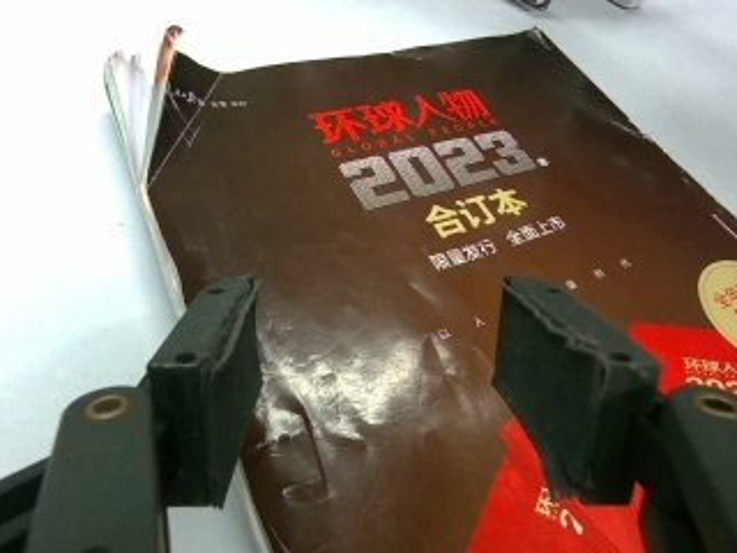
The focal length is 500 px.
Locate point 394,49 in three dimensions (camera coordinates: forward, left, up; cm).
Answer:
(23.9, -1.2, 10.8)

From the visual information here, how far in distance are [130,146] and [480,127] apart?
0.134m

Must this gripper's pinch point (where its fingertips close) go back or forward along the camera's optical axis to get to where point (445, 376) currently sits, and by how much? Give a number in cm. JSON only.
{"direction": "forward", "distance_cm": 2.5}

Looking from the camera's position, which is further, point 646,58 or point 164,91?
point 646,58

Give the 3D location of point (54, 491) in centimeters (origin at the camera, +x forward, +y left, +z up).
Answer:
(5.0, 3.3, -2.3)

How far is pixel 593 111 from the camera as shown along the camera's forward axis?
231mm

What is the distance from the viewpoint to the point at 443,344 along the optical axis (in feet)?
0.474

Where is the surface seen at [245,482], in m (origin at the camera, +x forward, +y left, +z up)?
(0.112, 0.028, -0.047)

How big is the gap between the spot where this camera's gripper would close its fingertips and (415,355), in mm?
32

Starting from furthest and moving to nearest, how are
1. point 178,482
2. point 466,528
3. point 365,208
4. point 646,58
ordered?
point 646,58 → point 365,208 → point 466,528 → point 178,482

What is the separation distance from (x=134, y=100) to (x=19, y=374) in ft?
0.296

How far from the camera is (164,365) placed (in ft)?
0.218

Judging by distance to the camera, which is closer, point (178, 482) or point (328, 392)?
point (178, 482)

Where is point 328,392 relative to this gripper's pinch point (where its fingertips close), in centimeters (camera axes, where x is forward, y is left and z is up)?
(1.4, 1.3, -2.2)

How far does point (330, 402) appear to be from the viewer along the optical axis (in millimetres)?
127

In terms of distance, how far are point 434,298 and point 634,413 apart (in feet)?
0.276

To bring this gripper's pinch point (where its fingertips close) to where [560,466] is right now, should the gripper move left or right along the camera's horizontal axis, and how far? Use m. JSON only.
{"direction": "right", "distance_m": 0.028}

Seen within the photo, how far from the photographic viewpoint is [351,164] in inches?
7.05

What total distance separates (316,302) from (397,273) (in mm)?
28

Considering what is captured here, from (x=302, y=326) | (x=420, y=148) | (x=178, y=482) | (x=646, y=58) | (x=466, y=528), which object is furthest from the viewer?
(x=646, y=58)

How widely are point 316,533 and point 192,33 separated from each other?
0.207 metres

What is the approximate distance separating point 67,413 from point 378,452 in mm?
77

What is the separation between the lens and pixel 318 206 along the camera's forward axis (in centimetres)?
16.5

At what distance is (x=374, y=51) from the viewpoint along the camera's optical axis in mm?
234

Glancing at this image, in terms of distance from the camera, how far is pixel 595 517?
123 millimetres

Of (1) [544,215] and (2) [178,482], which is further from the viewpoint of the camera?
(1) [544,215]

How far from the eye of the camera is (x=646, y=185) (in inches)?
8.17
